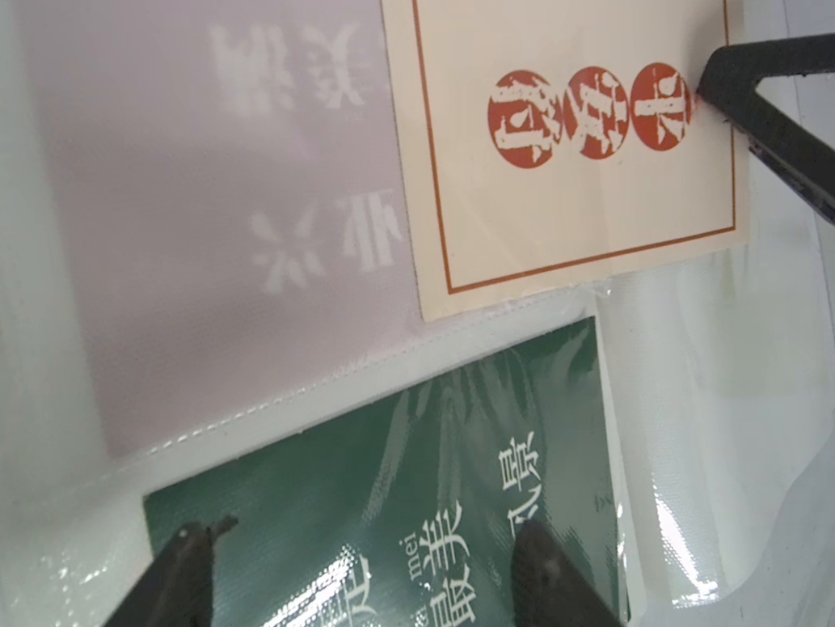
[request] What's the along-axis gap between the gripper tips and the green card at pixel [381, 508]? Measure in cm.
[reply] Approx. 3.6 cm.
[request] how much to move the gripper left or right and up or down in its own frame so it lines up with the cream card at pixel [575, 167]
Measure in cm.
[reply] The gripper should go 7.5 cm right and 2.7 cm up.
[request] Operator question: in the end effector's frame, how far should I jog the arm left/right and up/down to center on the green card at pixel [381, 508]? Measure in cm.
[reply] To center the green card at pixel [381, 508] on the tool axis, the gripper moves 1.0 cm right and 3.8 cm down.
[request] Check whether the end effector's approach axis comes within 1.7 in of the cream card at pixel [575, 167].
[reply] no
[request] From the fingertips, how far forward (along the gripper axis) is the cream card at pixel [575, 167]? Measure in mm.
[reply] Close to 104 mm.
